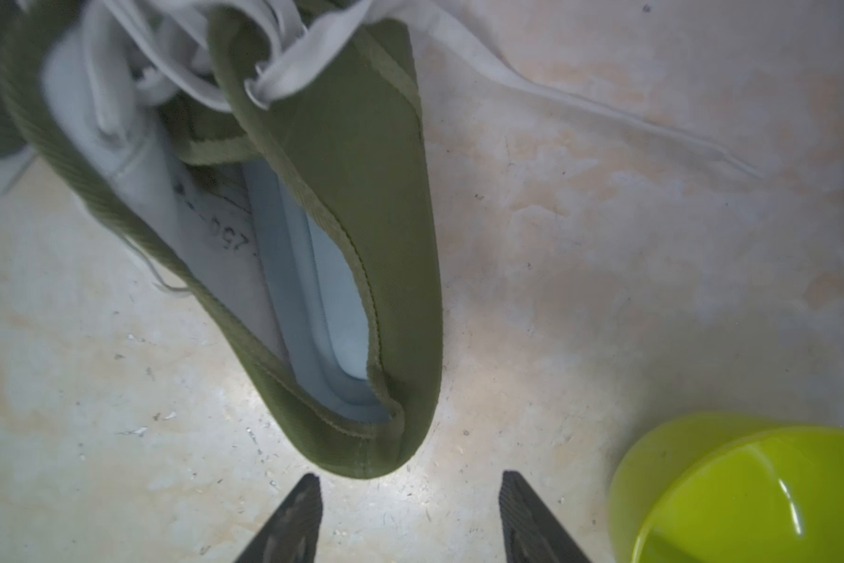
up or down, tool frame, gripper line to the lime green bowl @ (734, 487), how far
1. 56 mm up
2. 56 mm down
2.
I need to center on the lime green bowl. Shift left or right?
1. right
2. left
1.
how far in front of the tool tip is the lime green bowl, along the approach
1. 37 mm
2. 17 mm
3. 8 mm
1.
